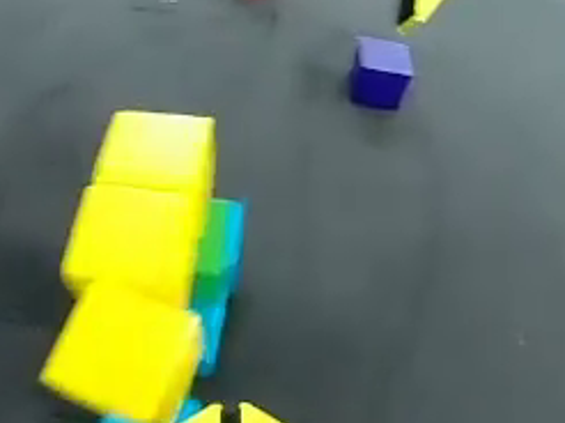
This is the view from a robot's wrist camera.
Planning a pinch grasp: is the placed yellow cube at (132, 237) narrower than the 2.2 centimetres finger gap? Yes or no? No.
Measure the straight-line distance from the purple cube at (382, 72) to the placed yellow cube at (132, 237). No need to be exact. Roughly 19 centimetres.
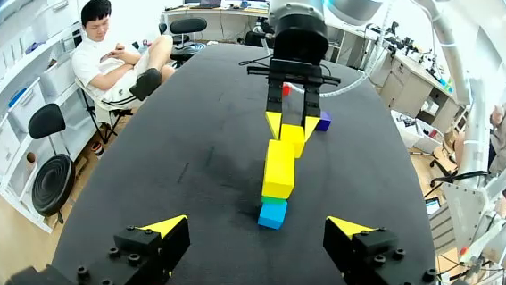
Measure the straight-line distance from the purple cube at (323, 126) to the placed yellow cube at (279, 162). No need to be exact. Roughly 21 centimetres.
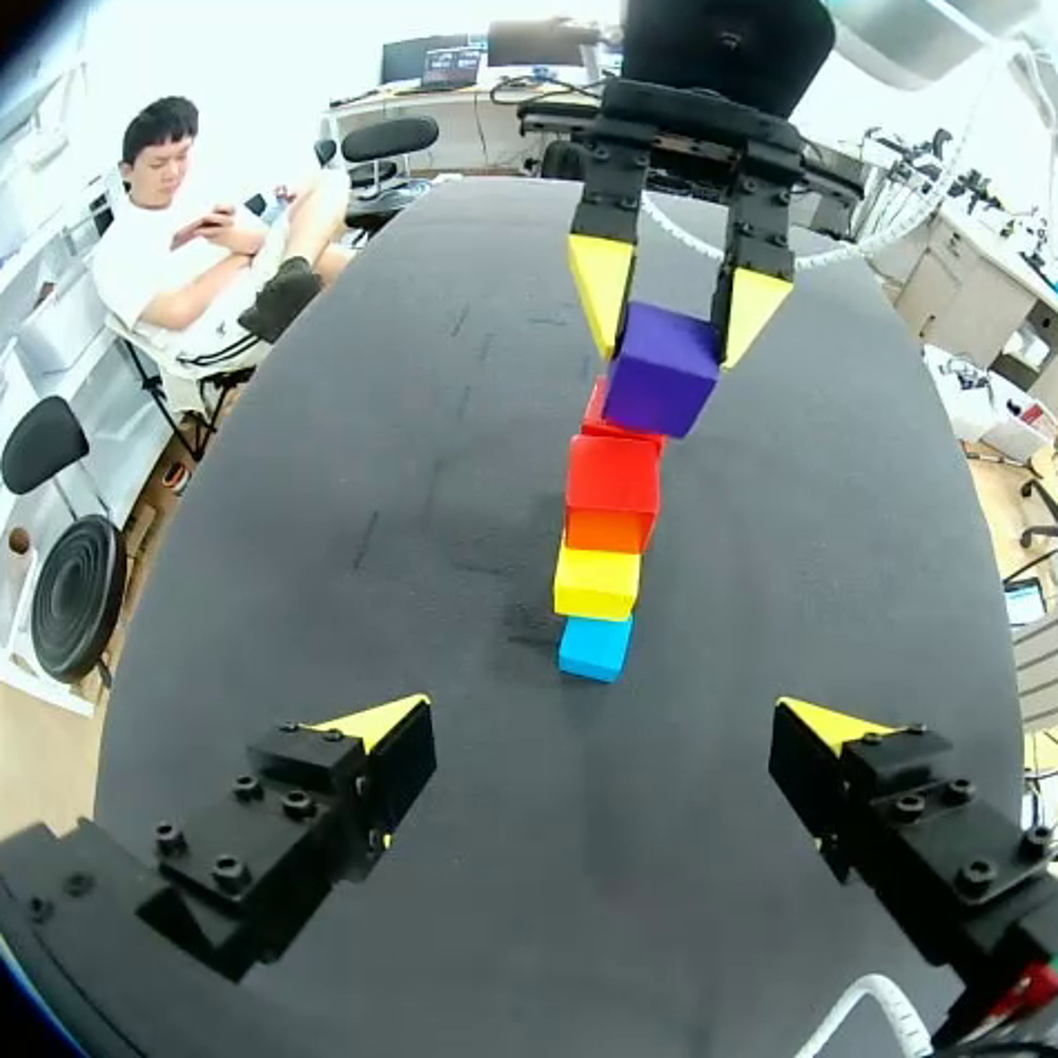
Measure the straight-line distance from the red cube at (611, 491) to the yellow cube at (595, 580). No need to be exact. Roughly 3 centimetres.
